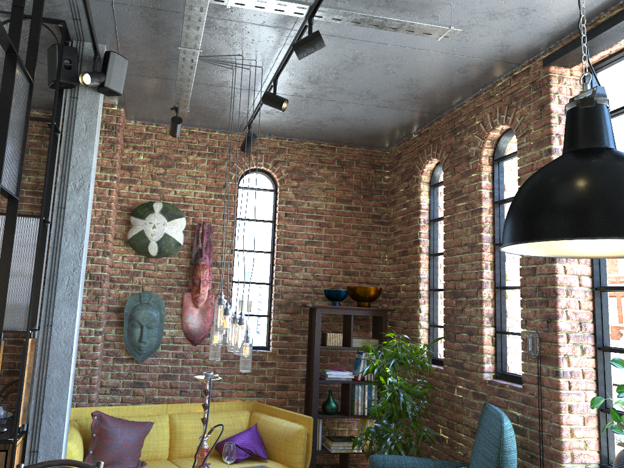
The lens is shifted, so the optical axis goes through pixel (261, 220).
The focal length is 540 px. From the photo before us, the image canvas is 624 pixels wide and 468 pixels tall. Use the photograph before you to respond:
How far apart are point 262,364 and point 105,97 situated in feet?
9.15

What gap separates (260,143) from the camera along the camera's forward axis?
534 centimetres

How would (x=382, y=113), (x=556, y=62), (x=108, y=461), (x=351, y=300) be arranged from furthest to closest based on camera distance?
(x=351, y=300) → (x=382, y=113) → (x=108, y=461) → (x=556, y=62)

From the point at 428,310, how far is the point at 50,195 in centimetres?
324

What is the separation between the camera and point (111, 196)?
463cm

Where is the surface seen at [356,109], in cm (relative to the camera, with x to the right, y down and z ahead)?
(81, -94, 457)

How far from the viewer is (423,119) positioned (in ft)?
15.4

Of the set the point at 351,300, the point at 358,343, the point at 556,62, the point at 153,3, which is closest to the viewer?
the point at 153,3

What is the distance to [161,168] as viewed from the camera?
5.11m

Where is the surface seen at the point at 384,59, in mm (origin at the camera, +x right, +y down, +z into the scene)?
(834, -1086, 3629)

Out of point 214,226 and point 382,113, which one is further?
point 214,226

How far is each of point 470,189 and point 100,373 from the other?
3.43 metres

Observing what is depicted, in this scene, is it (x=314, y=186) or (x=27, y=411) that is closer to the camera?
(x=27, y=411)

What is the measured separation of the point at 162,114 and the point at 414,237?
8.41ft

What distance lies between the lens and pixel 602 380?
3.08 m

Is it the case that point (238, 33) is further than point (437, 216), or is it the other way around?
point (437, 216)

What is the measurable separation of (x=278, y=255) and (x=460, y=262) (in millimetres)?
1747

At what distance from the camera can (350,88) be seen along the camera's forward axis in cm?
413

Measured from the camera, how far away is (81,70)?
3571 mm

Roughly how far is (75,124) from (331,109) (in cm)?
213

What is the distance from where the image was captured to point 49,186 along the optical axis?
11.2 feet

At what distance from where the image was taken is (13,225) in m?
2.57

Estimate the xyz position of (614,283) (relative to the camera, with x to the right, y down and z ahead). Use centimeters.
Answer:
(202, 36, 307)
